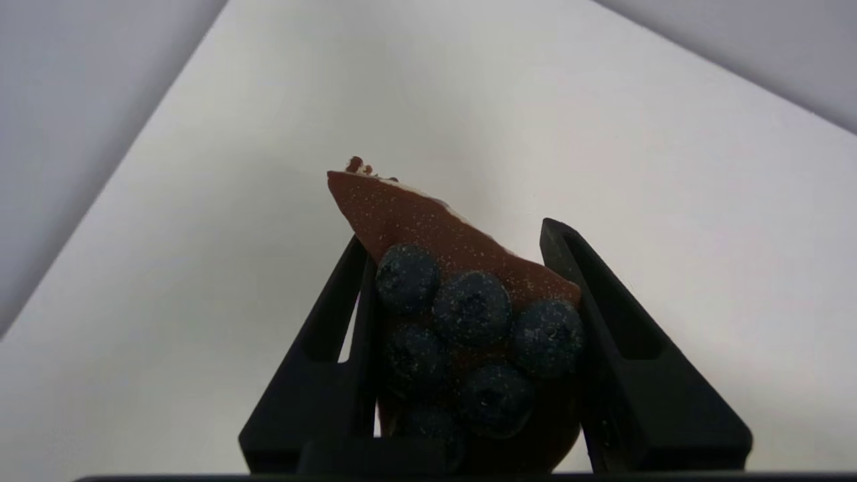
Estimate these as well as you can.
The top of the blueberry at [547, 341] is 12.0 centimeters above the table.
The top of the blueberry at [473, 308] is 12.0 centimeters above the table.
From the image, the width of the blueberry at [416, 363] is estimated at 1.5 centimeters.
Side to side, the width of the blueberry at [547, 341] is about 1.6 centimeters.
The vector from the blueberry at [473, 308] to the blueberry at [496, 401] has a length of 2.0 centimeters.
